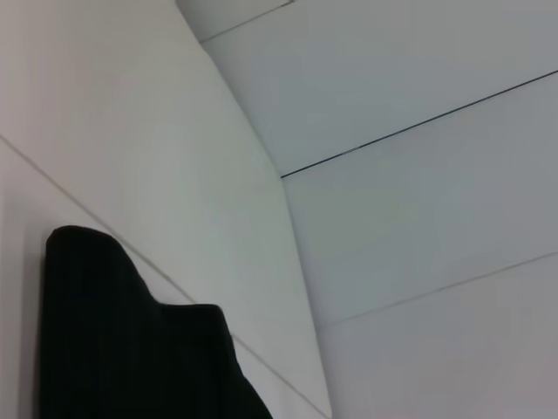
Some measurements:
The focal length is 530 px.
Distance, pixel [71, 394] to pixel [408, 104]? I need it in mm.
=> 962 mm
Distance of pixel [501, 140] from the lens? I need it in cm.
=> 106.4 cm
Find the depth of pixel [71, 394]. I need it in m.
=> 0.308 m
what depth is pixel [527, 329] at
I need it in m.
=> 0.885 m
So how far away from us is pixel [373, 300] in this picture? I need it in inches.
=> 40.0 in
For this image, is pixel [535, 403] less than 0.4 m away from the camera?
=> No
